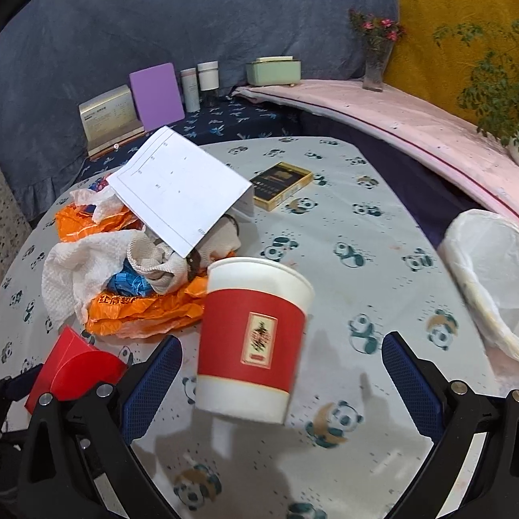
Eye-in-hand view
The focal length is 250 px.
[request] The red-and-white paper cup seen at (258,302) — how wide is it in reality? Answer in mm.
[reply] 57 mm
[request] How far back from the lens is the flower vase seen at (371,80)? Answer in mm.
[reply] 815 mm
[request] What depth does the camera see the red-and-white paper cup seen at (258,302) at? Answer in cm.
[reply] 13.0 cm
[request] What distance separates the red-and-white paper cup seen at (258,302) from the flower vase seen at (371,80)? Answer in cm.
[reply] 117.1 cm
